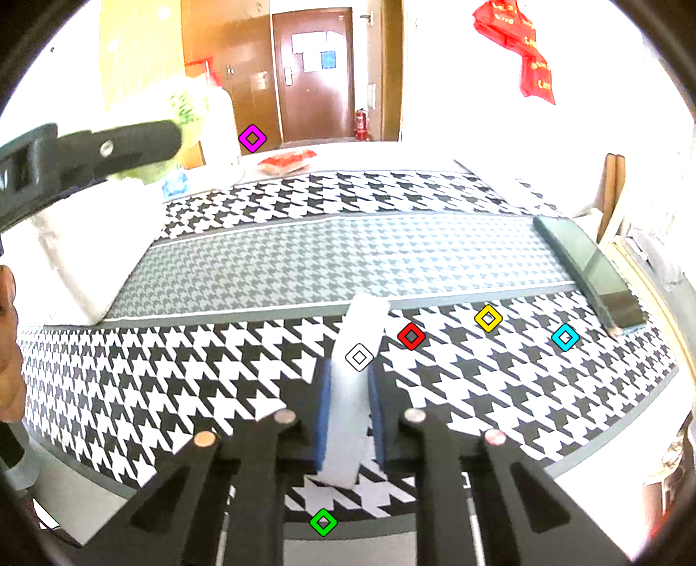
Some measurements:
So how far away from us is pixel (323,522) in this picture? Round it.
0.08 m
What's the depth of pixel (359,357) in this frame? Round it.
0.13 m
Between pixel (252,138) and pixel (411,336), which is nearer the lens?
Pixel (411,336)
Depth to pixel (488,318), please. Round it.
0.16 m
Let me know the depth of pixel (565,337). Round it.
0.14 m
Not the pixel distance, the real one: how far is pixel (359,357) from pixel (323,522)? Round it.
0.08 m
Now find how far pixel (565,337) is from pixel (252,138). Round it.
2.54 m
